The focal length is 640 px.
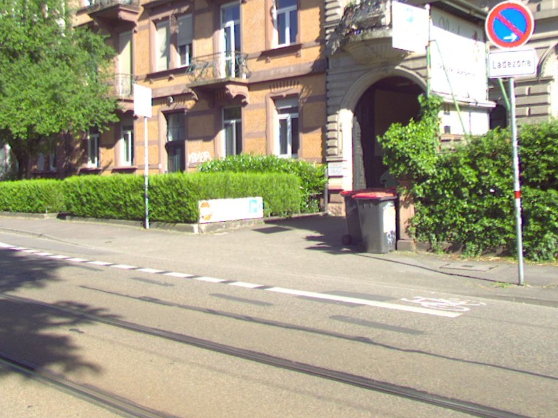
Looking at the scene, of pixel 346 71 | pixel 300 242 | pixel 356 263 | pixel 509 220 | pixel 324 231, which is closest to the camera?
pixel 509 220

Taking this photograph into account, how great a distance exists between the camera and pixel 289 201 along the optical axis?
730 inches

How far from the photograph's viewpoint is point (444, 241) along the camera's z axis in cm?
1137

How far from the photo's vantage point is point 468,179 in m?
10.9

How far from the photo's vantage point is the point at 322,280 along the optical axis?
992 centimetres

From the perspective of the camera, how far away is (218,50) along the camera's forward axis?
23194 millimetres

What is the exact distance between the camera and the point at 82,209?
19.2m

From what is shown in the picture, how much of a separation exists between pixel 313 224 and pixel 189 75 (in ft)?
28.1

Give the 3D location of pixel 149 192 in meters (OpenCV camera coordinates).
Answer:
(-3.49, -0.44, 16.89)

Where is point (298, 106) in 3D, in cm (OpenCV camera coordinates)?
(60, -326, 2075)

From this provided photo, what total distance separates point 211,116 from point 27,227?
7.54 m

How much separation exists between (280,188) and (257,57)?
5832 millimetres

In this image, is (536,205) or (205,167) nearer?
(536,205)

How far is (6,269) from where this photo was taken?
36.9 feet

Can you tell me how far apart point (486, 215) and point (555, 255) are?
3.93 ft

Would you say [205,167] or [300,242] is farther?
[205,167]

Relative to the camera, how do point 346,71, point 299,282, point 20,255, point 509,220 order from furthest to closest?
point 346,71 → point 20,255 → point 509,220 → point 299,282

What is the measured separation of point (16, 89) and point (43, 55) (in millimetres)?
3081

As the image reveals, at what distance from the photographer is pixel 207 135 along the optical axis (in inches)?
928

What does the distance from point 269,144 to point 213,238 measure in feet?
21.1

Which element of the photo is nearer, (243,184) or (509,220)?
(509,220)

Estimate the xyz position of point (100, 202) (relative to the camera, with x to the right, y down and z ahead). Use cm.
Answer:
(-530, -17, 1853)

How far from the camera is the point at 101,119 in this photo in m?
23.7
